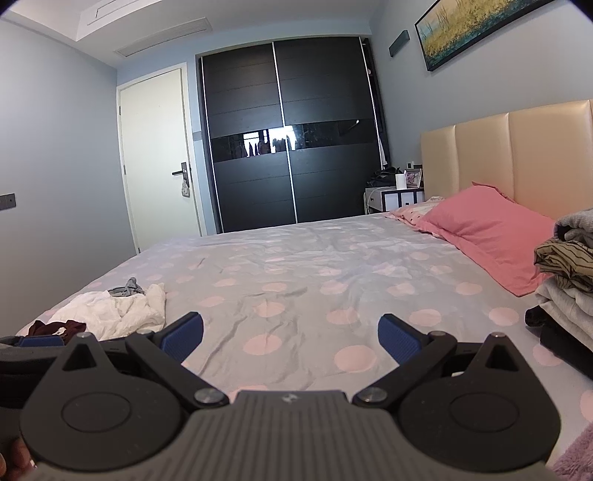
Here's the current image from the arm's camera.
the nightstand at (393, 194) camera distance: 1897 millimetres.
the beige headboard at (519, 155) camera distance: 828 millimetres.
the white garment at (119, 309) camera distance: 572 millimetres.
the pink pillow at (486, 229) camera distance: 784 millimetres.
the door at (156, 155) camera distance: 2440 millimetres.
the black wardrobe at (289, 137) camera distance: 2515 millimetres.
